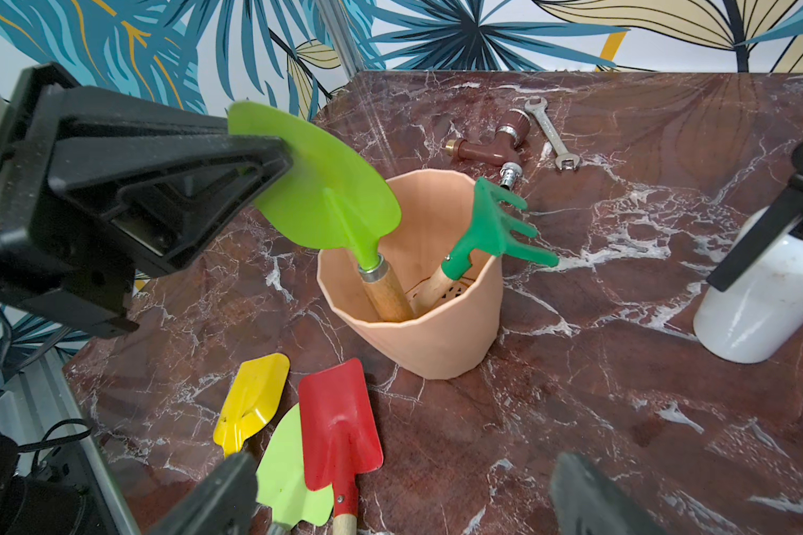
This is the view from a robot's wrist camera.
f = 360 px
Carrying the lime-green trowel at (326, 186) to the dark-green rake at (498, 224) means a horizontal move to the right in the frame.
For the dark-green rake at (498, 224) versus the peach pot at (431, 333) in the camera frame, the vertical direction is up.
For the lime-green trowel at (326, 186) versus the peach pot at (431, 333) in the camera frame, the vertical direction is up.
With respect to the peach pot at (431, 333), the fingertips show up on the left side of the frame.
